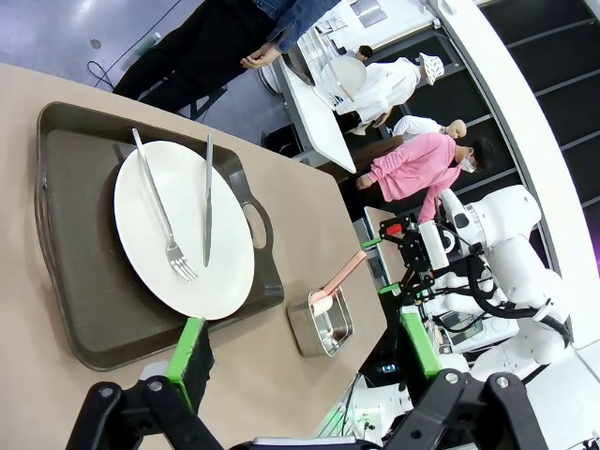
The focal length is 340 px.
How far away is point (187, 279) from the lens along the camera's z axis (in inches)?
16.07

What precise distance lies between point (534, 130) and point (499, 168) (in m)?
0.744

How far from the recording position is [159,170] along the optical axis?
42.9 cm

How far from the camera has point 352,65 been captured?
66.28 inches

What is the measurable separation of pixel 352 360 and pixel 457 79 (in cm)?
466.0

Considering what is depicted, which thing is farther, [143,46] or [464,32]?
[464,32]

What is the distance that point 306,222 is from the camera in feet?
2.803

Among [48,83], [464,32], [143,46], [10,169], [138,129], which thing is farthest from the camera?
[464,32]

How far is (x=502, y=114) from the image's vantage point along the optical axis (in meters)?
3.780

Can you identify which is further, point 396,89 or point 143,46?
point 396,89

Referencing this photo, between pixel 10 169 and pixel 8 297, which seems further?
pixel 10 169

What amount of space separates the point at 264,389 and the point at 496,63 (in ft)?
16.239

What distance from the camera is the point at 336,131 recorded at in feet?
5.416

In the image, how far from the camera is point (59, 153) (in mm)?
303

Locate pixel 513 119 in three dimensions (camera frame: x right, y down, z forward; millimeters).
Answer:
(2824, -1459, 3719)

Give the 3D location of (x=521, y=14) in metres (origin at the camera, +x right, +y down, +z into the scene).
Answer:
(3.216, -3.117, 3.445)

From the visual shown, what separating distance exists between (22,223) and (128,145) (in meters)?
0.191

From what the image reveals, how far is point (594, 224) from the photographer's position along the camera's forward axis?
3304 mm

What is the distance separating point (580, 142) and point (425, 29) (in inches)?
108.27

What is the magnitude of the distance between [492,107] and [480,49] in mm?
859

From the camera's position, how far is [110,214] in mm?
347

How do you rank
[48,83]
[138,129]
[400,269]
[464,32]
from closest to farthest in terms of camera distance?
[48,83], [138,129], [400,269], [464,32]

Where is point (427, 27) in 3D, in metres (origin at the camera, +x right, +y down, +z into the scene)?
(1.873, -2.970, 4.146)
